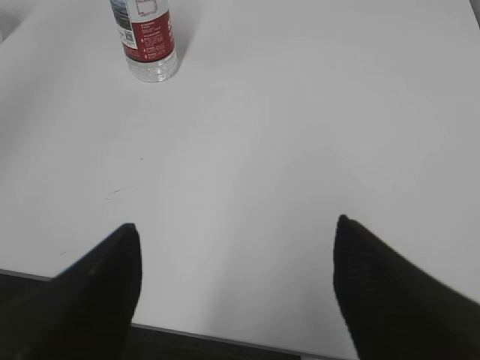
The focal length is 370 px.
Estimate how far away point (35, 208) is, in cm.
36.7
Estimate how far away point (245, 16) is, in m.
0.561
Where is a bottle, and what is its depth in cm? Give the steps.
Position in the image: (144, 22)
Opposite edges: (123, 42), (173, 34)
Size in pixels = √((173 - 123)² + (42 - 34)²) = 51 px
Physical size ≈ 5.8 cm
Distance from the camera = focal length × physical size / size in pixels = 370 × 5.8 / 51 = 42.1 cm
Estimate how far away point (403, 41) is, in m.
0.533
